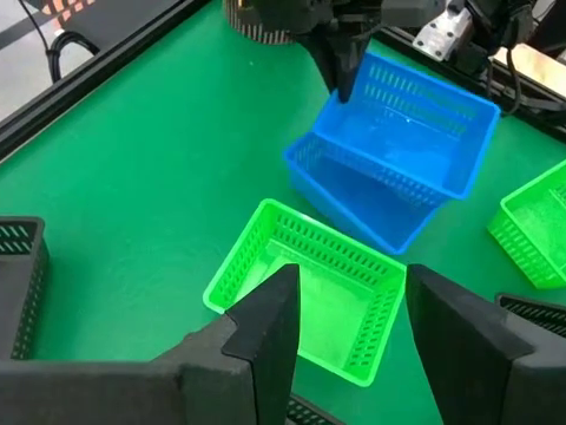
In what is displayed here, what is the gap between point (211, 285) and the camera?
0.316 m

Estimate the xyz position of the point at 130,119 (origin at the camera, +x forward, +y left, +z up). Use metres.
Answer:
(0.451, 0.172, 0.105)

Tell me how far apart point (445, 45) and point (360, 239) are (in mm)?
354

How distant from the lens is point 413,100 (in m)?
0.405

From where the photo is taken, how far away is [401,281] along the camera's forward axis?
335mm

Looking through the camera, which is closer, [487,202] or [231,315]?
[231,315]

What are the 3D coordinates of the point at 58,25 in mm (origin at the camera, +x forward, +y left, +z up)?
(1620, 900, 753)

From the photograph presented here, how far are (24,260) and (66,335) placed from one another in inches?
3.29

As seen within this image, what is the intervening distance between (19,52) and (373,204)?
171.0cm

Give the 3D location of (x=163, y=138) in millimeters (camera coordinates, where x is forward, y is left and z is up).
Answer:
(444, 133, 83)

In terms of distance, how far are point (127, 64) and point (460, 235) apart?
0.451m

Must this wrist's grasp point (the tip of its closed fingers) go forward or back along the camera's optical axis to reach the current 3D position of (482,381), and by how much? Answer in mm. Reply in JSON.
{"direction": "back", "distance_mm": 47}

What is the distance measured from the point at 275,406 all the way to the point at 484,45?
57.1 cm

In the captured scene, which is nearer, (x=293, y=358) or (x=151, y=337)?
(x=293, y=358)

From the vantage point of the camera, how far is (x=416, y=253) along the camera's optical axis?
1.354 feet

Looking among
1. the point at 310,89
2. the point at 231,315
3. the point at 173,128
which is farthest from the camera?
the point at 310,89

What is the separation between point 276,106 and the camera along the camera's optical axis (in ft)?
1.583

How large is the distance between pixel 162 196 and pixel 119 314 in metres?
0.124

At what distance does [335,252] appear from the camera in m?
0.370

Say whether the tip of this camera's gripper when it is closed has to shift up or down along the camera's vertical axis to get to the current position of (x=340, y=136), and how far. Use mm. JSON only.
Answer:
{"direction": "up", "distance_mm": 103}

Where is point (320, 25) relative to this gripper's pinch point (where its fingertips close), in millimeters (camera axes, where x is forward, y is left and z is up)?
(221, -12, 182)

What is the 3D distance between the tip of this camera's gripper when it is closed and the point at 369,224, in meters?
0.307

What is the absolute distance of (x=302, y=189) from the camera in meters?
0.408

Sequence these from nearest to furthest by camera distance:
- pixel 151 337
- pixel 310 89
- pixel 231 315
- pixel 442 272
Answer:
1. pixel 231 315
2. pixel 151 337
3. pixel 442 272
4. pixel 310 89

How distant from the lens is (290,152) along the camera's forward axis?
37.3 cm

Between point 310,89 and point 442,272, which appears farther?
point 310,89

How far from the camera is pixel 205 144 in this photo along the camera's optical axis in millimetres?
447
